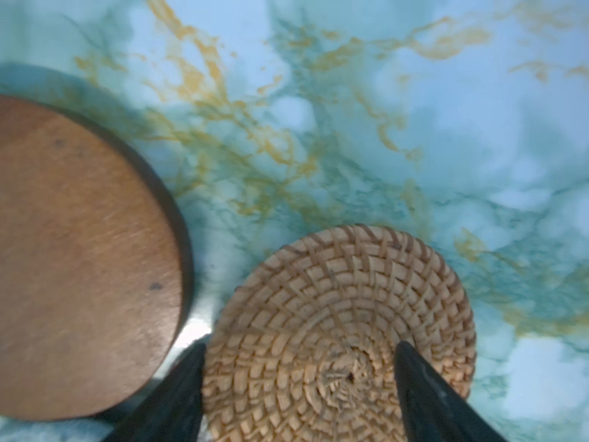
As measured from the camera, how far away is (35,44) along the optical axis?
0.077m

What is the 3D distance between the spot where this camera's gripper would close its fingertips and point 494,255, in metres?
0.087

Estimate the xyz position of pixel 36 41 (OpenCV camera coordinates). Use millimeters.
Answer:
(-81, -52, 76)

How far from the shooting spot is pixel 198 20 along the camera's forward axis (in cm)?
7.7

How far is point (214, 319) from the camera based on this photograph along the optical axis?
10.0 cm

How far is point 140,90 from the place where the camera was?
8.1 centimetres

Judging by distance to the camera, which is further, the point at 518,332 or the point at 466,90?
the point at 518,332

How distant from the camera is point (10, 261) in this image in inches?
3.26

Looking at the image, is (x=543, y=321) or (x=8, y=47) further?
(x=543, y=321)

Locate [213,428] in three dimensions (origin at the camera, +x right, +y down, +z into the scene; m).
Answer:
(-0.027, 0.065, 0.084)

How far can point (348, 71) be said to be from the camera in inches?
3.25

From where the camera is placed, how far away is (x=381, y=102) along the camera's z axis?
0.279 ft

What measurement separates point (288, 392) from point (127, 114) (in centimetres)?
10.4

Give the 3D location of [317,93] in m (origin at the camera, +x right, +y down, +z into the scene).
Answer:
(0.008, -0.041, 0.084)

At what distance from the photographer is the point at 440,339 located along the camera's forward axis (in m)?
0.092

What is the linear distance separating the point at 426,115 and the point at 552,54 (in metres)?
0.047

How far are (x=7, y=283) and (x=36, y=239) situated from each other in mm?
20

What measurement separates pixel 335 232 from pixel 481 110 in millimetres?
66

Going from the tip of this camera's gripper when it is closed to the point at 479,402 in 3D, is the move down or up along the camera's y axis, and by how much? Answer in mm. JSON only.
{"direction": "down", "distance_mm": 28}

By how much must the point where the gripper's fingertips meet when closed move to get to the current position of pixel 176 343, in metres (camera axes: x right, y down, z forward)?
(-0.049, -0.002, 0.005)

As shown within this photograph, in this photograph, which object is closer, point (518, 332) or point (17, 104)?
point (17, 104)

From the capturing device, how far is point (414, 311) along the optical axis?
0.089 meters

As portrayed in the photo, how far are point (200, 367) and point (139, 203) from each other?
0.057m

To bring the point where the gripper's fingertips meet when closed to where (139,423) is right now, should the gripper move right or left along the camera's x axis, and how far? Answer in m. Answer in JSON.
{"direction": "left", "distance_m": 0.039}

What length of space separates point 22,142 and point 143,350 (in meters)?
0.073
